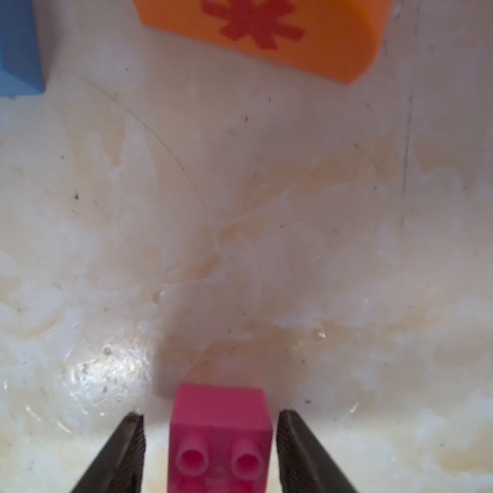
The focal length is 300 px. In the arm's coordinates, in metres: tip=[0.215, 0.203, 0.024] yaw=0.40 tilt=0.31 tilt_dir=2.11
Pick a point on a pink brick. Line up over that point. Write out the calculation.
Pink brick: pixel (220, 436)
Going straight down, the gripper lands at: (209, 438)
Error right in the picture ≈ 0.003 m
Error up in the picture ≈ 0.002 m
Picture right, in the arm's axes = (cos(yaw), sin(yaw)) = (cos(0.40), sin(0.40)) = (0.921, 0.389)
Picture up, in the arm's axes = (-sin(yaw), cos(yaw)) = (-0.389, 0.921)
Move = error right · picture right + error up · picture up = 0.003 · (0.921, 0.389) + 0.002 · (-0.389, 0.921) = (0.002, 0.003) m
New position = tip + move = (0.215, 0.203) + (0.002, 0.003) = (0.217, 0.206) m
Length of the move = √(0.002² + 0.003²) = 0.004 m
Lined up to begin with (within 0.02 m)? 0.004 < 0.02, so yes
